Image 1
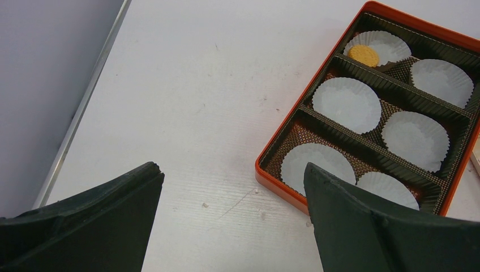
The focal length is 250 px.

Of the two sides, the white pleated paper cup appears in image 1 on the right.
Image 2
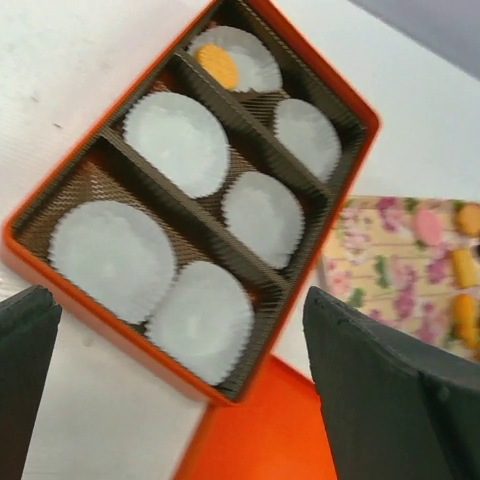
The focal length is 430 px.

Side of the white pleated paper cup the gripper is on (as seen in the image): right
